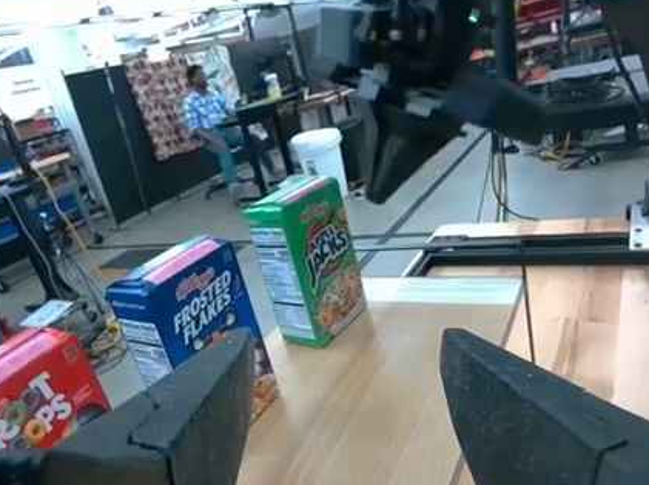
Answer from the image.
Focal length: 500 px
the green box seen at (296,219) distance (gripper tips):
270 mm
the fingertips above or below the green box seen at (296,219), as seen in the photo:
below
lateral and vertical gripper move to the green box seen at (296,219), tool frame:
left: 16 mm, then down: 42 mm
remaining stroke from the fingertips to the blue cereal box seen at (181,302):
165 mm
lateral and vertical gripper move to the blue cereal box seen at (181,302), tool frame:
left: 81 mm, then down: 65 mm
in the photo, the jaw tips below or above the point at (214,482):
above
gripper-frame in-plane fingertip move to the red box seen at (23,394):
left: 134 mm, then down: 75 mm
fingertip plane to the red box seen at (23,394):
89 mm
